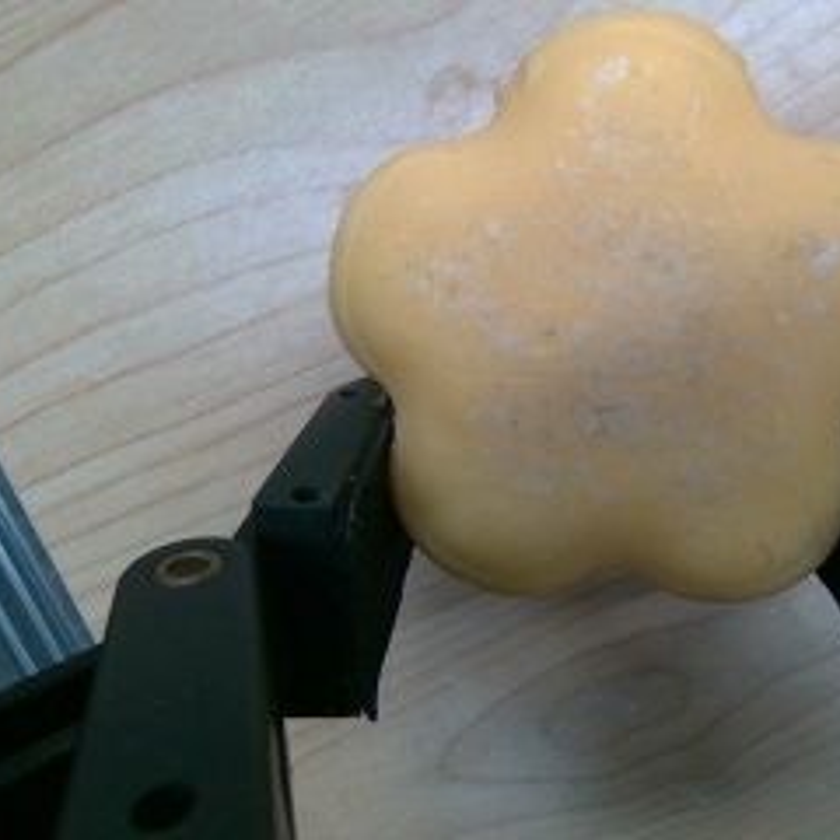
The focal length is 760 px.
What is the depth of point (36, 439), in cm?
12.6
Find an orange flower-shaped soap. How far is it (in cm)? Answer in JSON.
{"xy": [638, 271], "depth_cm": 7.0}
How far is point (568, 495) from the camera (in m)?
0.075
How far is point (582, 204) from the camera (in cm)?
7.0
